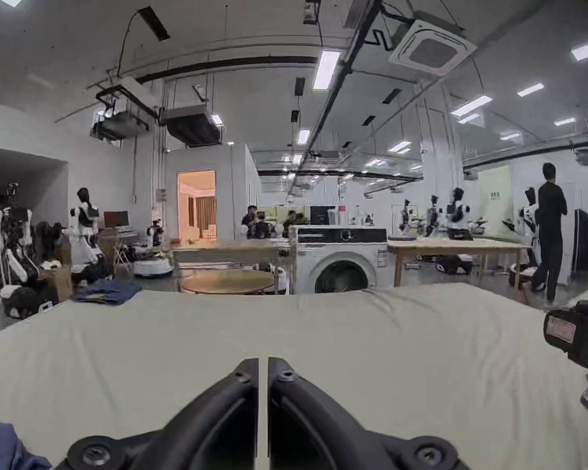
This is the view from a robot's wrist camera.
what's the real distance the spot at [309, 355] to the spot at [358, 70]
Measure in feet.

24.1

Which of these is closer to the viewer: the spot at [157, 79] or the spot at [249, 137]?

spot at [157, 79]

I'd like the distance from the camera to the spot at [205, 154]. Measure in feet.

19.7

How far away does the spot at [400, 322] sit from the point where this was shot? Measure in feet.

2.1

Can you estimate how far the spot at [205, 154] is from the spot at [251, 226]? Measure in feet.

14.2

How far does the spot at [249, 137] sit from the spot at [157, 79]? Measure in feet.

13.6

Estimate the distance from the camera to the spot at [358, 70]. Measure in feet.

18.2

